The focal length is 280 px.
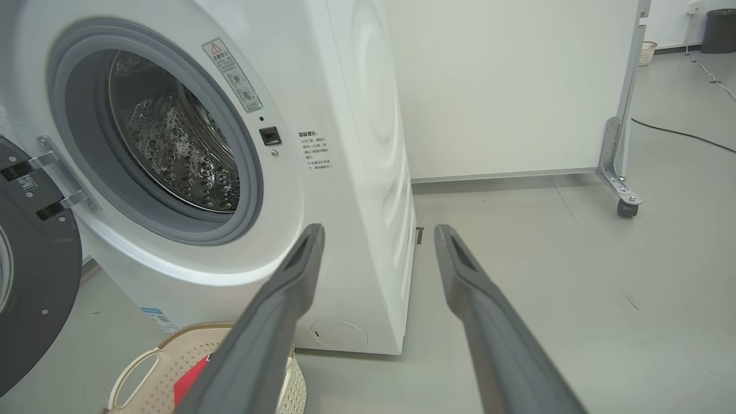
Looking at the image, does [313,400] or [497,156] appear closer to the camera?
[313,400]

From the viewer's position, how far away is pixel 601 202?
0.856 metres

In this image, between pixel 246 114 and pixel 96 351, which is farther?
pixel 96 351

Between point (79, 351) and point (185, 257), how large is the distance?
2.092 ft

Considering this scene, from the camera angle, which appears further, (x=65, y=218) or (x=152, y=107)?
(x=152, y=107)

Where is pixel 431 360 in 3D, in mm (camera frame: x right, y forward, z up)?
(135, 562, -274)

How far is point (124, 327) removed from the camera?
0.827 meters

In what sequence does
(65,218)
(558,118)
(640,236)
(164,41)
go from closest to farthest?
(164,41), (65,218), (640,236), (558,118)

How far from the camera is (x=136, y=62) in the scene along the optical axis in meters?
0.465

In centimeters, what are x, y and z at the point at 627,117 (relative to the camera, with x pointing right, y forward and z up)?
(76.1, 78.0, 31.1)

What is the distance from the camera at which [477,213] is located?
0.943 meters

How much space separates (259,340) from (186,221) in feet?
1.832

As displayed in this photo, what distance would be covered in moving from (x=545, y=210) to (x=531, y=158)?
0.580 feet

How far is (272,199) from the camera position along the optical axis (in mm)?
406

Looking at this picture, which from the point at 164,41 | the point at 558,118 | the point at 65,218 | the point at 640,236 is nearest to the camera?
the point at 164,41

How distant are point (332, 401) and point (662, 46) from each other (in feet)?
11.569

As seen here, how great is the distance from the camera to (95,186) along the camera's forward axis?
467 mm

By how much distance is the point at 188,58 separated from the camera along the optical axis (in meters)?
0.316

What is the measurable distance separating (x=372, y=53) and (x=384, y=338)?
0.502 meters

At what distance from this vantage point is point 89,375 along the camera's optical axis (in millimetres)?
698

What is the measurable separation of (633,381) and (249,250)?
0.699 metres

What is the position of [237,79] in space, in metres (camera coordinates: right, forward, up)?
(-0.144, 0.316, 0.165)

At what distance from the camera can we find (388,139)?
0.552 metres
